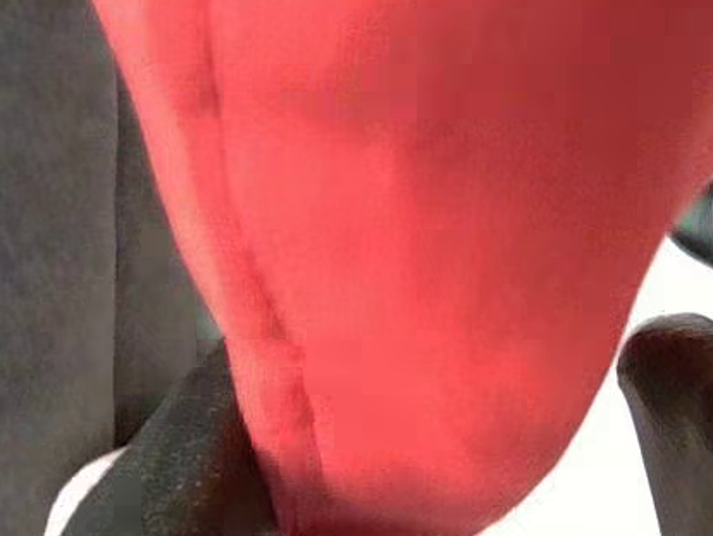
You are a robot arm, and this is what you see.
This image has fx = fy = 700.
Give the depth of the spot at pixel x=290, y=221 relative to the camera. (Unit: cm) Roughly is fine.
Roughly 6 cm.
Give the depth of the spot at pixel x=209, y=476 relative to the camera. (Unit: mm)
Roughly 63 mm.
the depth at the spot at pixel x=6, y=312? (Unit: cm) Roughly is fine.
Roughly 44 cm.
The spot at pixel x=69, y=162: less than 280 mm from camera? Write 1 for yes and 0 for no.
0
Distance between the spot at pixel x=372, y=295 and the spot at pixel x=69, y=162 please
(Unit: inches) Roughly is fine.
Roughly 18 in.
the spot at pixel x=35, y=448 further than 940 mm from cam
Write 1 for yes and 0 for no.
0
